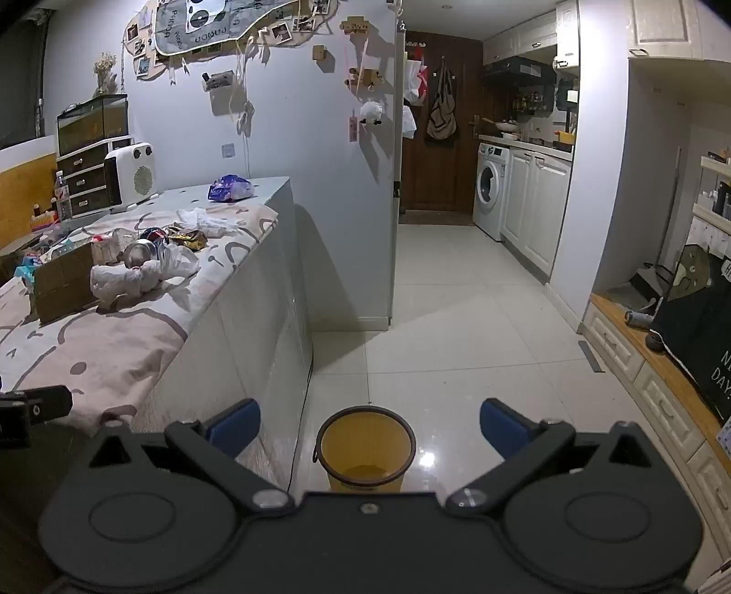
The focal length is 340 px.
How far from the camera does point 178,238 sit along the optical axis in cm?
54.3

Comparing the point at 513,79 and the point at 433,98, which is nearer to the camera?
the point at 513,79

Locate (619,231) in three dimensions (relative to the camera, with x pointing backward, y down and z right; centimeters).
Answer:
(-134.0, -43.1, 123.3)

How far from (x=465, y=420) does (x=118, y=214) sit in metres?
1.48

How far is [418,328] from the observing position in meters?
1.69

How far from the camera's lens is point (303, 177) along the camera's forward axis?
1267 mm

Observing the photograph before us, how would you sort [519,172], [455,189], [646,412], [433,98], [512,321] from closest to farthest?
1. [646,412]
2. [512,321]
3. [519,172]
4. [433,98]
5. [455,189]

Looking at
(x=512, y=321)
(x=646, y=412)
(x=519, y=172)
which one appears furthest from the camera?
(x=519, y=172)

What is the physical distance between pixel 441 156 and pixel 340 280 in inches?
91.89

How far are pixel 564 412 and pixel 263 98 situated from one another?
173.1 cm

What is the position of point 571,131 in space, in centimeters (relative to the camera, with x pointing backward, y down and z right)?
(-172.2, -122.7, 131.2)

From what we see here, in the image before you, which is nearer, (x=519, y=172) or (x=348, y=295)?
(x=348, y=295)

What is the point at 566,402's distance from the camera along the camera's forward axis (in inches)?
48.72

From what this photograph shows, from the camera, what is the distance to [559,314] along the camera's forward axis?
183.0 centimetres

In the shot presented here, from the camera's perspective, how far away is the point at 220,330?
496mm

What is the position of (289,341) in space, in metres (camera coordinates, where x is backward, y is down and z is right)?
(-1.068, 0.076, -0.267)

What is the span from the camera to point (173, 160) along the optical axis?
1.16 metres

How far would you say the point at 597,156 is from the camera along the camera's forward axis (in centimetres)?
132.8

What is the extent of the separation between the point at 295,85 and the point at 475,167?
2616mm

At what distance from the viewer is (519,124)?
9.202ft

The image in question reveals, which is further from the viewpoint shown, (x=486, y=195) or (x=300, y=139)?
(x=486, y=195)

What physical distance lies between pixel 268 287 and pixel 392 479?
553 millimetres

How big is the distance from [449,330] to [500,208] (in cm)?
155.6
